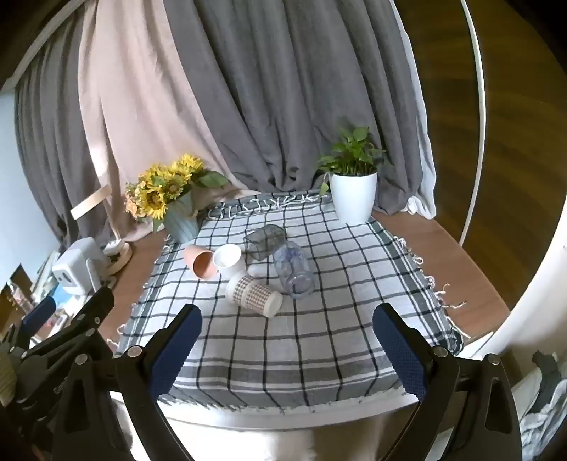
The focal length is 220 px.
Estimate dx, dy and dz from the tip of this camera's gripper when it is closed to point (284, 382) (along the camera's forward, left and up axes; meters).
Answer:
(0.160, 0.005, -0.177)

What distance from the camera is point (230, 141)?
2.084ft

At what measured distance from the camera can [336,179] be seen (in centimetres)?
53.7

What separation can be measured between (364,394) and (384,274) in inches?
10.01

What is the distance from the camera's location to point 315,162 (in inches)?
26.23

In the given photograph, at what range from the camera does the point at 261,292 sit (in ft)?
1.257

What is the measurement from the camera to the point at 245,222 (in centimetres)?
71.1

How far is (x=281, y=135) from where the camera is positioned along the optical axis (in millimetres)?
624

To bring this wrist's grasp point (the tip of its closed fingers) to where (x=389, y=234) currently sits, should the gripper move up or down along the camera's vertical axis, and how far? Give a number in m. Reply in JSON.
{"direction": "up", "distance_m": 0.059}

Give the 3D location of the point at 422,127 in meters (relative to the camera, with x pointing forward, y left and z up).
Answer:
(0.478, -0.395, 0.338)

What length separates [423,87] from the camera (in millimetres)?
415

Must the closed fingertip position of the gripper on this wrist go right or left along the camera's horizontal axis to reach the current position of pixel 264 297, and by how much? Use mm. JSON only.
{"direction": "left", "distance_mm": 40}

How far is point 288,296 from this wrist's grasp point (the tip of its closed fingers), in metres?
0.312

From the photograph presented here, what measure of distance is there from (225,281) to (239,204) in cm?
34.6

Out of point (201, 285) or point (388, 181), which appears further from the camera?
point (388, 181)

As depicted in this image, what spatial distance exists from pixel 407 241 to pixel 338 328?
0.321 meters

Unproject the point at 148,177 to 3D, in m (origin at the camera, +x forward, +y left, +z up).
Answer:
(0.509, 0.392, 0.186)

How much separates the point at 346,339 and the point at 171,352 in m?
0.320

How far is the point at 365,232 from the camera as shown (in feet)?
1.866

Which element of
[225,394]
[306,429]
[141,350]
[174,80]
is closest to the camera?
[141,350]

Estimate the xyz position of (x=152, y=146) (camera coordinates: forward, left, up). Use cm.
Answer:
(59.1, 45.8, 33.1)

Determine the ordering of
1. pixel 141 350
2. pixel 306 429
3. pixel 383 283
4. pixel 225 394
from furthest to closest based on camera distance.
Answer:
1. pixel 306 429
2. pixel 383 283
3. pixel 225 394
4. pixel 141 350

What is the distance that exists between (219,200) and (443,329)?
2.535 feet

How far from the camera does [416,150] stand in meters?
0.499

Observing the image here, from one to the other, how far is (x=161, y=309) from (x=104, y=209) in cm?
70.8

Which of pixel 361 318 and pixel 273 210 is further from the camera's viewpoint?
pixel 273 210

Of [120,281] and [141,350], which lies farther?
[120,281]
